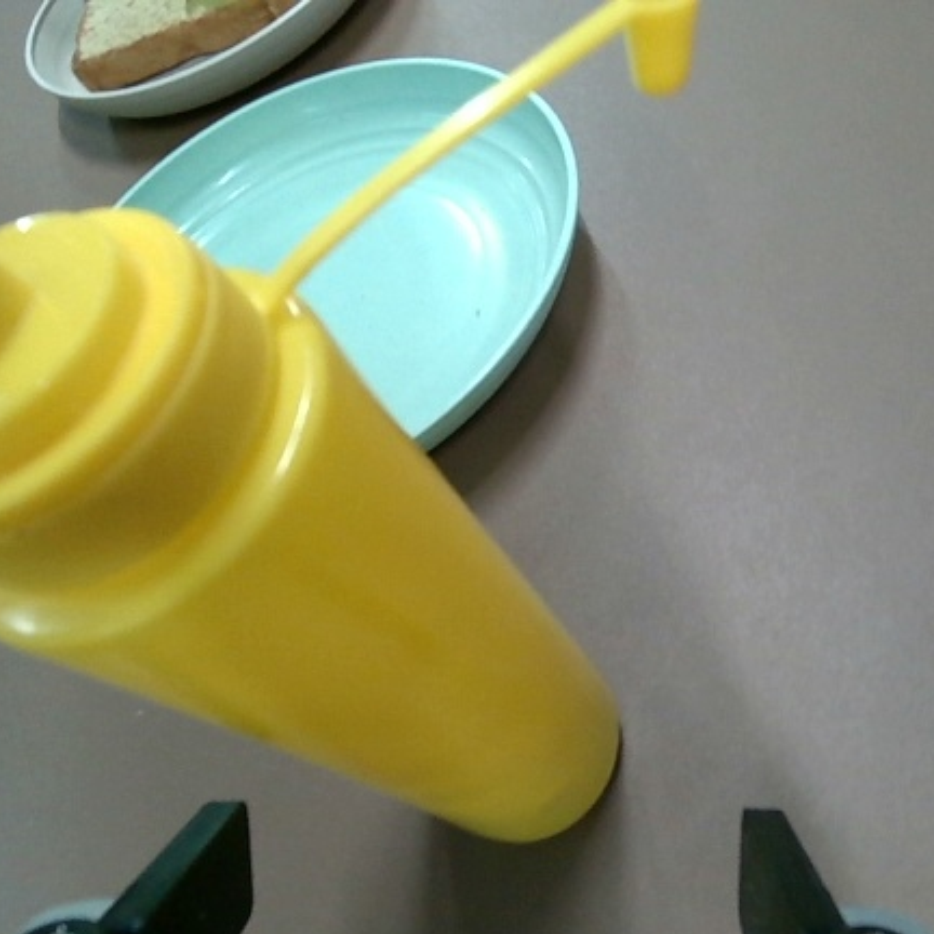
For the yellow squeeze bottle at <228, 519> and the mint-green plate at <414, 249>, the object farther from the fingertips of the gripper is the mint-green plate.
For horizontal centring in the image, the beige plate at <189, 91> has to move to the right.
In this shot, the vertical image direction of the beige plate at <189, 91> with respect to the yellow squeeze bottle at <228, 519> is up.
